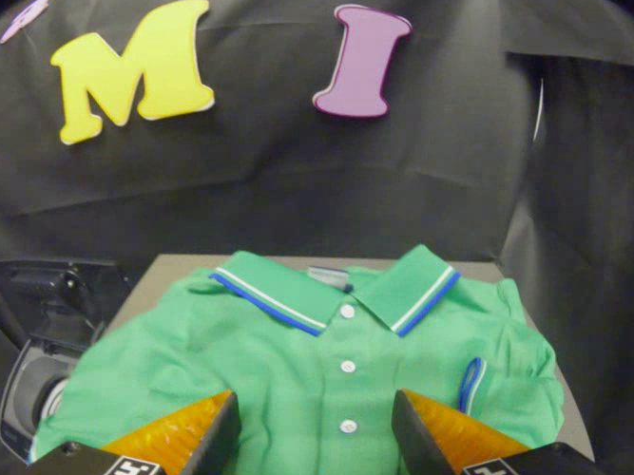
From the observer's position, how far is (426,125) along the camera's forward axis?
0.559 m

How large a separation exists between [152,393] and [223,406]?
2.51 inches

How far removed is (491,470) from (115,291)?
44.4 centimetres

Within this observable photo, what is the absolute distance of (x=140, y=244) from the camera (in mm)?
690

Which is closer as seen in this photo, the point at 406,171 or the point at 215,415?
the point at 215,415

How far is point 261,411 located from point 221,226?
58.3 cm

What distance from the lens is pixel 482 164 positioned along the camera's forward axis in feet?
1.914

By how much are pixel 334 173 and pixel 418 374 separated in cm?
52.0

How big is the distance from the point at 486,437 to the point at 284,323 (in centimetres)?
14.3

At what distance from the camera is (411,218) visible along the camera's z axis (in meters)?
0.645

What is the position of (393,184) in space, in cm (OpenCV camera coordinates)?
(15.9, -13.0, 62.0)

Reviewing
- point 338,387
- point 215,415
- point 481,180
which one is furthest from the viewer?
point 481,180

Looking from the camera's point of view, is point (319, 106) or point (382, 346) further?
point (319, 106)

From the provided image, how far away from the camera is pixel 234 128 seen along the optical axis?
566 mm

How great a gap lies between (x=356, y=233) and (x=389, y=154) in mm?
209

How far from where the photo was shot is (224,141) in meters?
0.578

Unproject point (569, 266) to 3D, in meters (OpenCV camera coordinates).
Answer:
(0.479, 0.041, 0.430)

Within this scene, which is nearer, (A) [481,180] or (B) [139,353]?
(B) [139,353]

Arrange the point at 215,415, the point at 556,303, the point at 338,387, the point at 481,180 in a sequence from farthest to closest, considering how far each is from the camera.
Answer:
the point at 481,180, the point at 556,303, the point at 338,387, the point at 215,415

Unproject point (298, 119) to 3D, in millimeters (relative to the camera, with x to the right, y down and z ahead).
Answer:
(-36, -270, 563)

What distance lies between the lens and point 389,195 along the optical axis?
2.067 ft

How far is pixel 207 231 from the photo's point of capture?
0.676 m

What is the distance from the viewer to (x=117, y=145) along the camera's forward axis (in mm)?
553
